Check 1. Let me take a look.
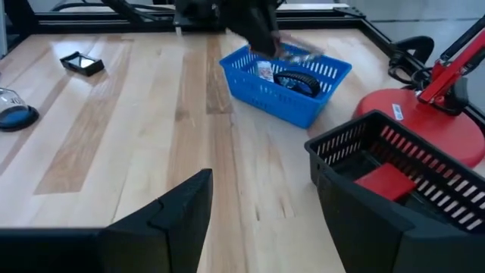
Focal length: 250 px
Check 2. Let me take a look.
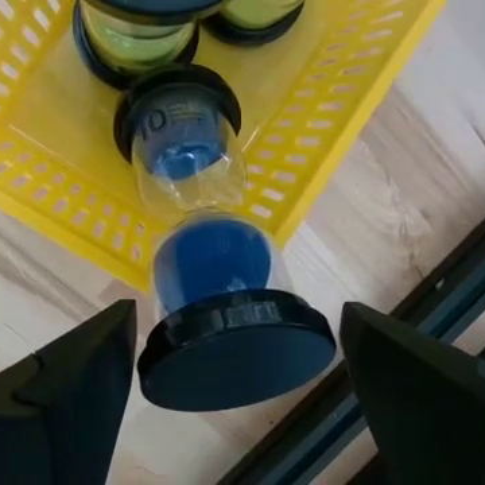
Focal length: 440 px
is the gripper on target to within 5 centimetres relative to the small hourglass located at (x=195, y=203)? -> yes
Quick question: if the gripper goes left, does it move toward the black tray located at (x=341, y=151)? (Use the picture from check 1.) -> no
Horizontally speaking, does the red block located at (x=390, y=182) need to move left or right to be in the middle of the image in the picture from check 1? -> left
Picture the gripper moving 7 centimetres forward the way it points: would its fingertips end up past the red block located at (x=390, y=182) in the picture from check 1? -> no
